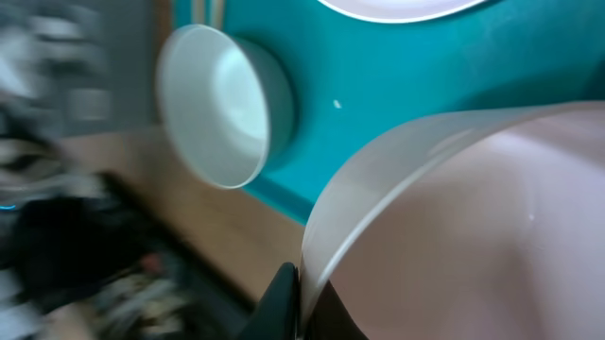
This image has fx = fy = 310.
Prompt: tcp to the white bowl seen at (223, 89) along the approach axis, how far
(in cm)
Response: roughly 21.2 cm

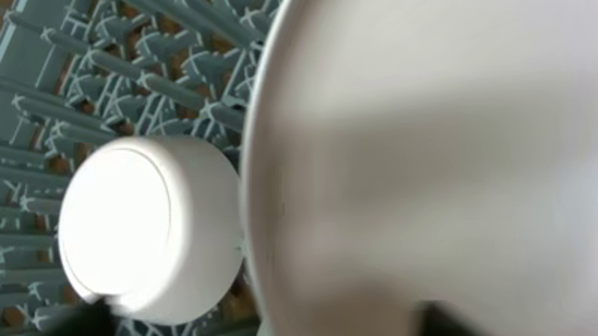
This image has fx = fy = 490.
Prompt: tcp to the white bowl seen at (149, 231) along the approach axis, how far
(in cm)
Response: roughly 14.2 cm

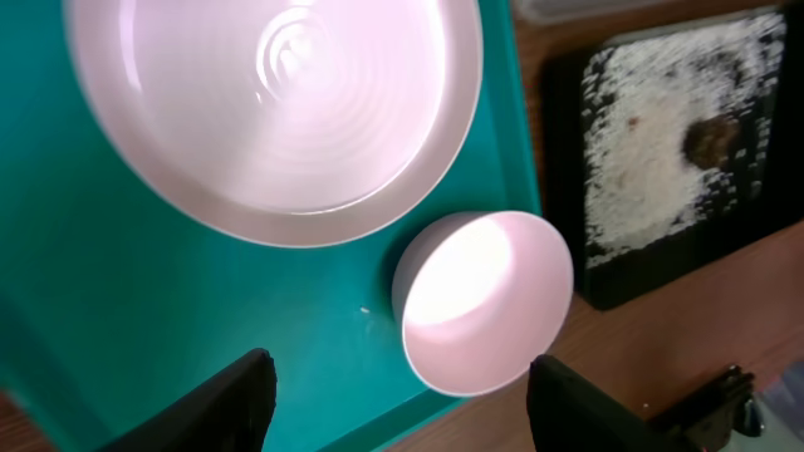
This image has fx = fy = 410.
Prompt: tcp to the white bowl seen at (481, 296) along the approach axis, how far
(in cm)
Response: roughly 17.6 cm

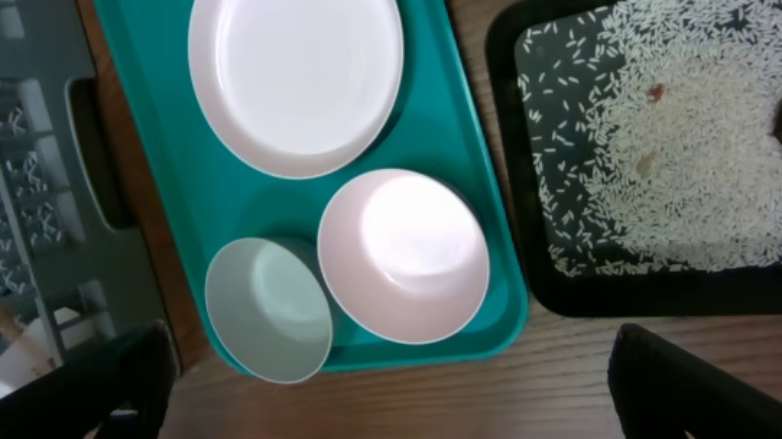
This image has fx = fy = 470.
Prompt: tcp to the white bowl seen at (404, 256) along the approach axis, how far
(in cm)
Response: roughly 22.3 cm

